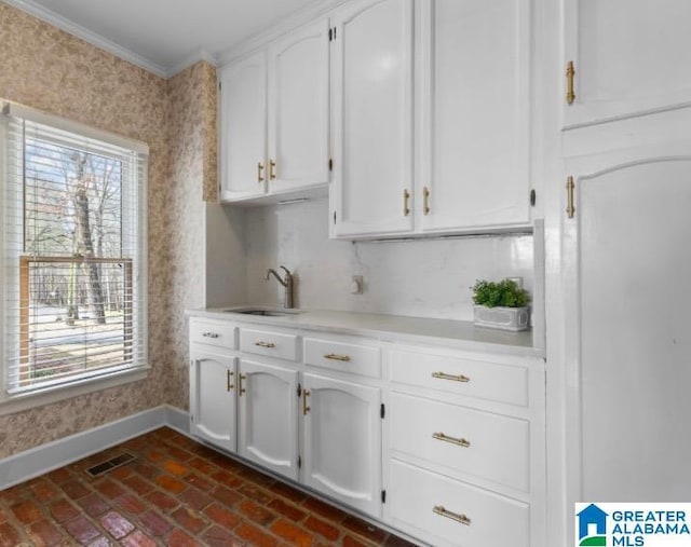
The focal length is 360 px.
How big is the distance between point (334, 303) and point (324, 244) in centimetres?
42

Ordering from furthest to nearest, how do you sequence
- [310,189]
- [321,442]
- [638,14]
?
[310,189] → [321,442] → [638,14]

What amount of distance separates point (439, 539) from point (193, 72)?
10.5ft

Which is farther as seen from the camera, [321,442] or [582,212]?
[321,442]

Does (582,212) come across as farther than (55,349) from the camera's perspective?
No

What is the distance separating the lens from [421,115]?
172 centimetres

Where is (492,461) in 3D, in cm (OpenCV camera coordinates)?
(55, 70, 134)

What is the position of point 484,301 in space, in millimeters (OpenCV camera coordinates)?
(667, 135, 1723)

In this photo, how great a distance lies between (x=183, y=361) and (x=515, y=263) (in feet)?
7.89

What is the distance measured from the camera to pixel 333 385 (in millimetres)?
1756

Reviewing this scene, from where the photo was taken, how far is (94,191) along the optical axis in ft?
7.88

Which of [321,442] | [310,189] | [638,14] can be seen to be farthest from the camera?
[310,189]

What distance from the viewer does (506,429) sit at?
1306 millimetres

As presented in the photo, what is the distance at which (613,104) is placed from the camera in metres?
1.07

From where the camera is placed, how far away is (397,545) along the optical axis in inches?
61.6

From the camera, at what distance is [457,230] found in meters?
1.66

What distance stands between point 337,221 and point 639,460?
1570mm

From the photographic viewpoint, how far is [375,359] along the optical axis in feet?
5.33

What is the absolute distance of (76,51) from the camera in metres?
2.30

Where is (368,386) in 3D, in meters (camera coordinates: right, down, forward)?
(0.11, 0.52, 1.64)

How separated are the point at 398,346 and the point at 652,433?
2.80ft

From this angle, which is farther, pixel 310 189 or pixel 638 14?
pixel 310 189

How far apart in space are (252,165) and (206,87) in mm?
708
